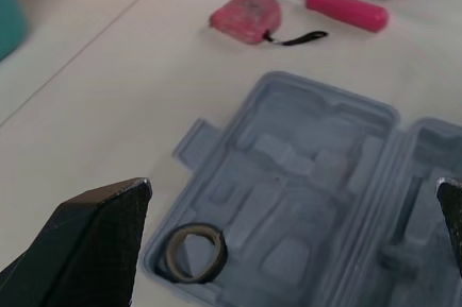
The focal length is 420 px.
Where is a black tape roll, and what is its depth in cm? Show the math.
Location: (209, 232)
Edges: (165, 253), (227, 253)
Apparent size = 227 - 165 = 62 px
Actual size ≈ 4.1 cm
Distance = focal length × actual size / apparent size = 420 × 4.1 / 62 = 27.8 cm
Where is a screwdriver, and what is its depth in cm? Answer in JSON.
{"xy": [360, 14], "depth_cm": 40.3}
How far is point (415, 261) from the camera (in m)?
0.270
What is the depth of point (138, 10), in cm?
45.3
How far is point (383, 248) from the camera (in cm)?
27.3
